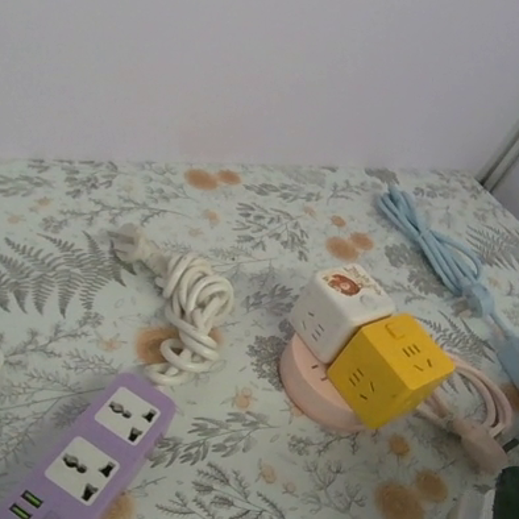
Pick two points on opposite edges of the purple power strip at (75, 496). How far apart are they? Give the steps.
True span: about 5.1 cm
Edge pixels: (34, 464), (101, 517)
Apparent span = sqrt((101 - 34)^2 + (517 - 464)^2) = 85 px
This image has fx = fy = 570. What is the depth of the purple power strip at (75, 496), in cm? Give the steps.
Depth = focal length * true span / apparent span = 570 * 5.1 / 85 = 34.2 cm
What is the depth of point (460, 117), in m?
0.812
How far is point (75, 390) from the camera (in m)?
0.417
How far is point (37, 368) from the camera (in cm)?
42.1
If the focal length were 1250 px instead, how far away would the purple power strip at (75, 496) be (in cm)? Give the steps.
Depth = focal length * true span / apparent span = 1250 * 5.1 / 85 = 75.0 cm
